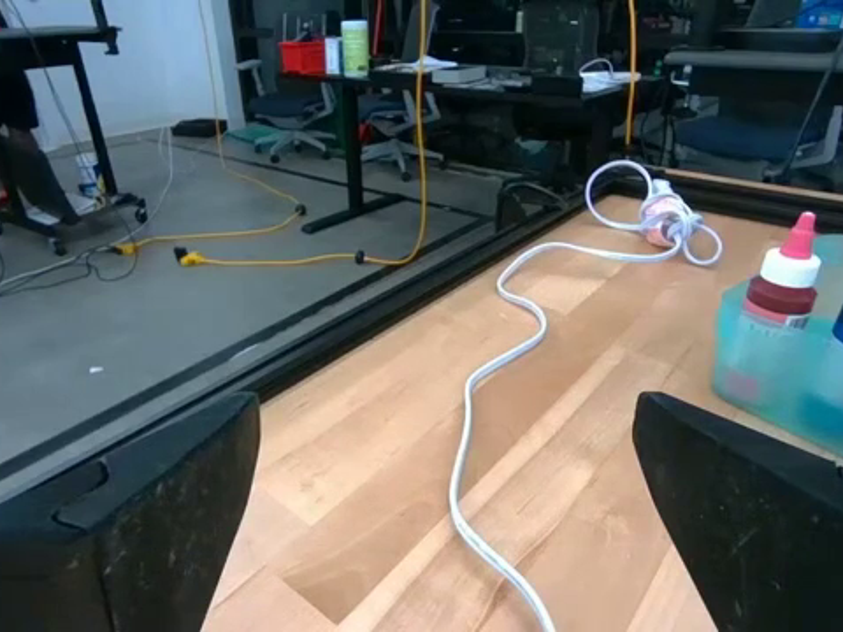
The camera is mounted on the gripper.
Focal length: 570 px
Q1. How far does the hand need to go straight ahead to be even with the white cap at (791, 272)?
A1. 21.2 cm

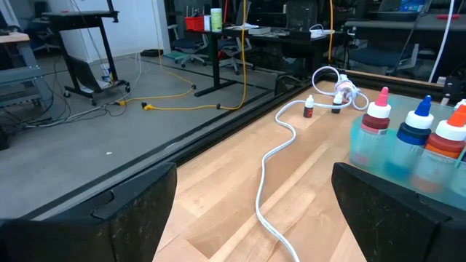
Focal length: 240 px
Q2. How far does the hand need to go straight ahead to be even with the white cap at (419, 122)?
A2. 19.1 cm

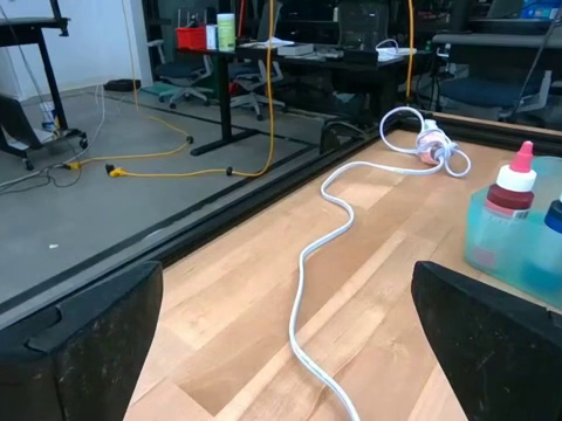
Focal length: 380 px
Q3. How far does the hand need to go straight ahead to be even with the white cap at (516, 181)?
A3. 21.2 cm

